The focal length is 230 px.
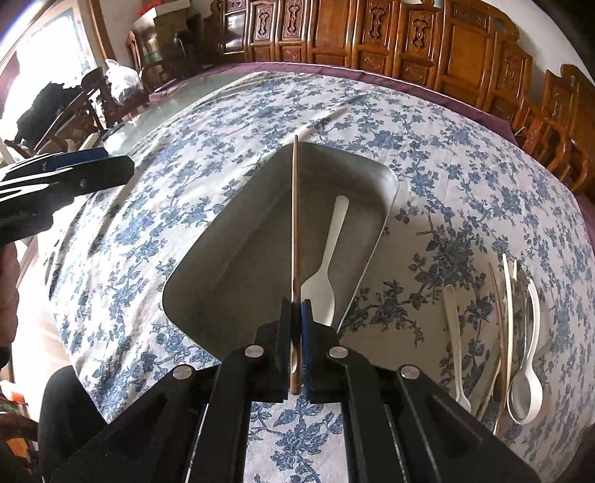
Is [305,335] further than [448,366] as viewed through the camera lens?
No

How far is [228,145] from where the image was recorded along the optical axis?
332mm

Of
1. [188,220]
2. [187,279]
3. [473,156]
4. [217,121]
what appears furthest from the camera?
[217,121]

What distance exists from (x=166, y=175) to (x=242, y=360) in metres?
0.34

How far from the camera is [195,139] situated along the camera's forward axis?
36.0 centimetres

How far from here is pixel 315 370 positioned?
72 millimetres

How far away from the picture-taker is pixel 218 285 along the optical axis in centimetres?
20.0

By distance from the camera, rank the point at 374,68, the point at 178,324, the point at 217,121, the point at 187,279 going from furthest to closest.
1. the point at 374,68
2. the point at 217,121
3. the point at 187,279
4. the point at 178,324

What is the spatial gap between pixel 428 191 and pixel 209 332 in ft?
0.95

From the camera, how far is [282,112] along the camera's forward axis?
0.38 meters

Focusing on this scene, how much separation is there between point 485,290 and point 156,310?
13.21 inches

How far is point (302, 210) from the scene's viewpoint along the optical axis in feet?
0.79

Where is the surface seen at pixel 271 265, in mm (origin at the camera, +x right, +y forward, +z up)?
(-24, 209, -22)

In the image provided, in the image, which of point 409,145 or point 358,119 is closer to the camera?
point 409,145

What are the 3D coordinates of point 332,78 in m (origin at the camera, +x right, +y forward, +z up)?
(0.094, 0.500, 0.440)

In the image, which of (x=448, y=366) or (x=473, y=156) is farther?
(x=473, y=156)

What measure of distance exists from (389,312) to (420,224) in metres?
0.11

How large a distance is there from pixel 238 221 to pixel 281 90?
0.43 metres

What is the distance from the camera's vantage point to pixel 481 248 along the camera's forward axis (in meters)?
0.20

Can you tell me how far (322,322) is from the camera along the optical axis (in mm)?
177

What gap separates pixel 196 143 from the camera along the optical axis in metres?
0.35

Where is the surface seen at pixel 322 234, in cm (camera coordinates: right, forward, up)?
(2.4, 22.1, 0.6)

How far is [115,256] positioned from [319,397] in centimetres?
29.6
